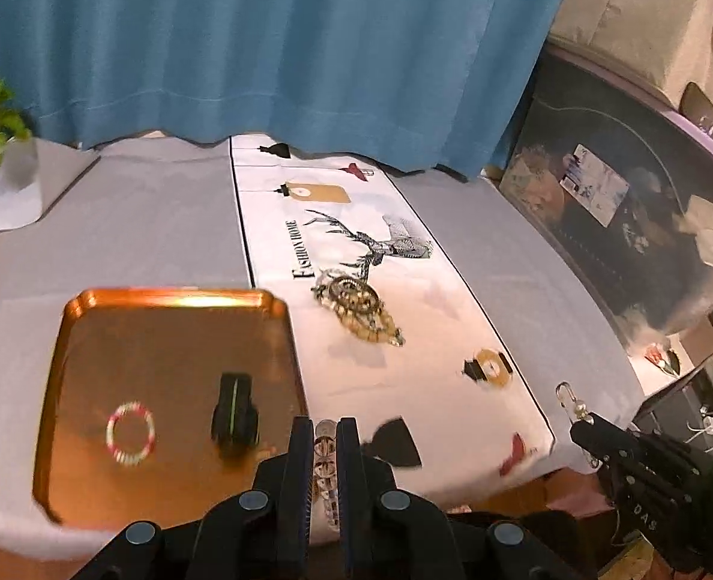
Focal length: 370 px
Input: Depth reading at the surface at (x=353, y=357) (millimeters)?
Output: I'd say 395 mm.
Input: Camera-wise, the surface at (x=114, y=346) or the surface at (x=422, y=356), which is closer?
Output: The surface at (x=114, y=346) is nearer.
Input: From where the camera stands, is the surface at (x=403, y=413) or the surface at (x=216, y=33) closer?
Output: It's the surface at (x=403, y=413).
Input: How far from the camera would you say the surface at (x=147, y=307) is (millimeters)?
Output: I'd say 361 mm.
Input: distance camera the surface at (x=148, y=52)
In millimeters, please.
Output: The depth is 492 mm.
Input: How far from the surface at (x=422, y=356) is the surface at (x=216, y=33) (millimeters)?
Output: roughly 604 mm
